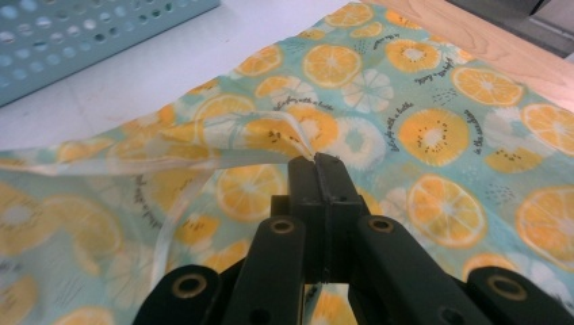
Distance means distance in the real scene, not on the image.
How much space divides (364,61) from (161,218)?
0.212 metres

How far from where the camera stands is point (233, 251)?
0.612ft

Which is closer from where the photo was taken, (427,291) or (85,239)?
(427,291)

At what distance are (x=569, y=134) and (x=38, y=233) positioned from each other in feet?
1.216

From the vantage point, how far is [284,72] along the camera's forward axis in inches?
10.31

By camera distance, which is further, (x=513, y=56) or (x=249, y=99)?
(x=513, y=56)

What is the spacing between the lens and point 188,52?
294 mm

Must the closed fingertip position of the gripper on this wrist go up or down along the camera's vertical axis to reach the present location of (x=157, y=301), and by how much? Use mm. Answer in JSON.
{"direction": "down", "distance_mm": 19}

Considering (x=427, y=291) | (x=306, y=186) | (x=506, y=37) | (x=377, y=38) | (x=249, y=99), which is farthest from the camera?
(x=506, y=37)

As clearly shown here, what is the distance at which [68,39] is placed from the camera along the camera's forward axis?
0.852ft

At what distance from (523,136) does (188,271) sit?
245 millimetres

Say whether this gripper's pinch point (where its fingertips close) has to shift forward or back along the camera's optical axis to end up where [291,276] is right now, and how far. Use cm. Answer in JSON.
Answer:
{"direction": "back", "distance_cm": 5.6}

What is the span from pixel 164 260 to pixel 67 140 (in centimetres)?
14.6

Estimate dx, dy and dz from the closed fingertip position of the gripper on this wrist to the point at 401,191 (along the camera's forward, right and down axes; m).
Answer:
(0.090, 0.070, 0.014)

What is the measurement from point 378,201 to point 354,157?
37mm

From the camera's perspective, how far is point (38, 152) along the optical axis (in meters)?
0.221

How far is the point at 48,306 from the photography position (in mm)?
177

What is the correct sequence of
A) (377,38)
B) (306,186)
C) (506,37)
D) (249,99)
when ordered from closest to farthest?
(306,186), (249,99), (377,38), (506,37)

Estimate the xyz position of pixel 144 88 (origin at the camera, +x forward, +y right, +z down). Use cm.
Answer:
(27.1, -13.2, -6.8)

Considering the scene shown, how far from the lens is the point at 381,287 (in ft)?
0.189

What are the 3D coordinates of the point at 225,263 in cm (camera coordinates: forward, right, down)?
(18.3, -3.8, 6.3)

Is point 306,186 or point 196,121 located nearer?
point 306,186

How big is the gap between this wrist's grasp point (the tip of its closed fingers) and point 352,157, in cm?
11.3

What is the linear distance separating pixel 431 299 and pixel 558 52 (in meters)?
1.554

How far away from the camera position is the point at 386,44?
27.1 centimetres

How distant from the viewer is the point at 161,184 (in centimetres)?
20.9

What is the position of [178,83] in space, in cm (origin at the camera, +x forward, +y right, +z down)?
(27.2, -10.1, -7.3)
